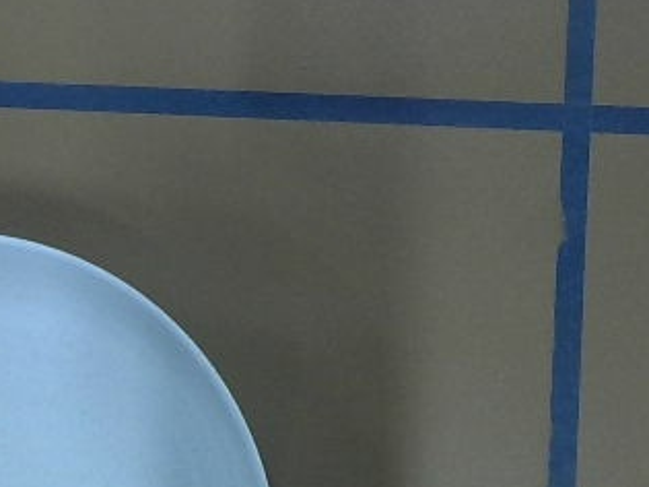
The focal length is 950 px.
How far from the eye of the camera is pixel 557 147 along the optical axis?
1.124 ft

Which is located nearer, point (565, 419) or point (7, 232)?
point (565, 419)

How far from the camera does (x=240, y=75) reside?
0.358 metres

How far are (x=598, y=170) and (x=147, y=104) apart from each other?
170mm

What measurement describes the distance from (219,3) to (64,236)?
0.350 ft

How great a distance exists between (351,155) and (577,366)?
0.368ft

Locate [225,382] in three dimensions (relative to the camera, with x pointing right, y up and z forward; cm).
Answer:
(-3.7, -5.1, 36.5)

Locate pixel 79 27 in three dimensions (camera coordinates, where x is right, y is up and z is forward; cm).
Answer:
(-9.4, 8.3, 36.6)

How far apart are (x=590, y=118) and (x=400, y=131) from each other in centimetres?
6.9

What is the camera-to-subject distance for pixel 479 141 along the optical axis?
1.136 feet

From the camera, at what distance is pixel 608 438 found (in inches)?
13.56

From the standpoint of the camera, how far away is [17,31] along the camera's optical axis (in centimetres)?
36.9

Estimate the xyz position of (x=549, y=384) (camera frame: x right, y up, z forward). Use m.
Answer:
(0.081, -0.051, 0.346)

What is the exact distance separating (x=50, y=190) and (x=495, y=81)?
17.4cm

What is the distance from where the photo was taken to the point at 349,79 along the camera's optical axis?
35.2 centimetres

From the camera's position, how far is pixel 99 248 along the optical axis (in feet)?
1.211

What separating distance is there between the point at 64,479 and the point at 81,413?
25mm

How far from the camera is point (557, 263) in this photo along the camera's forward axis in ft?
1.130

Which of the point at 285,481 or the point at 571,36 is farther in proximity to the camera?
the point at 285,481

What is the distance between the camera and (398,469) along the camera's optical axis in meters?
0.356
